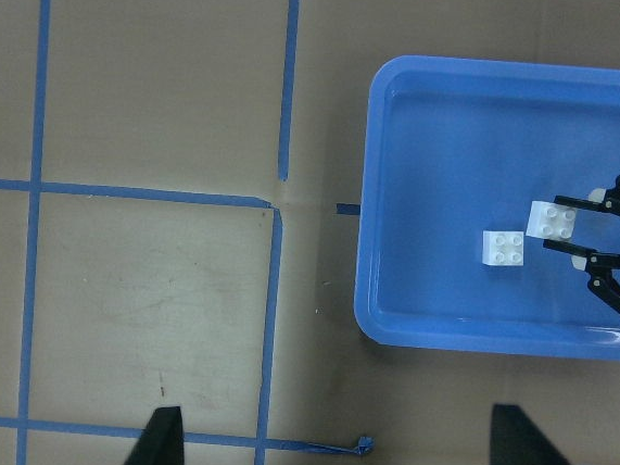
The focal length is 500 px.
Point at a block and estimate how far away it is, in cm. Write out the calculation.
Position in the image: (504, 247)
Endpoints: (483, 248), (522, 248)
Span in pixels = 522 - 483 = 39 px
Actual span ≈ 3.6 cm
Depth = focal length × actual span / span in pixels = 500 × 3.6 / 39 = 46.2 cm
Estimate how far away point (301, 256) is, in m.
0.498
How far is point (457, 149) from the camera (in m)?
0.488
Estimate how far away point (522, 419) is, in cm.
13.3
